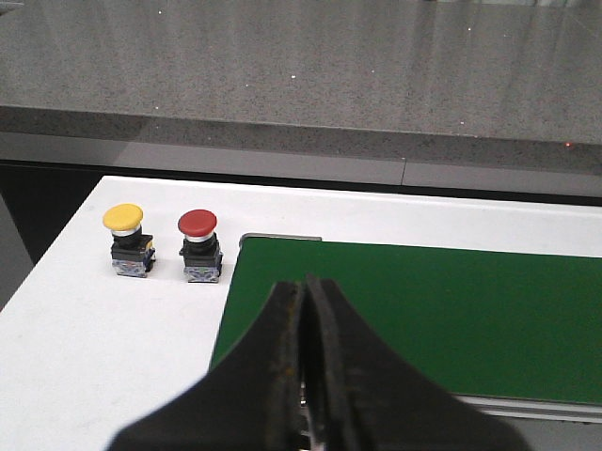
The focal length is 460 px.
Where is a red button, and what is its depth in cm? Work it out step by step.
Position in the image: (198, 223)
Endpoints: (178, 223), (216, 223)
Size in the image = 216 − 178 = 38 px
Actual size ≈ 3.8 cm
Depth = focal length × actual size / size in the image = 460 × 3.8 / 38 = 46.0 cm
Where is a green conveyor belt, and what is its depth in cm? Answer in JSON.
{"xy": [492, 323], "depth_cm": 37.4}
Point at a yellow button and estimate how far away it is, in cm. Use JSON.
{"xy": [124, 216], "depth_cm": 46.5}
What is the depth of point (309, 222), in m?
0.58
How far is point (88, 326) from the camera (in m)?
0.45
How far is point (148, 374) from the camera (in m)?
0.41
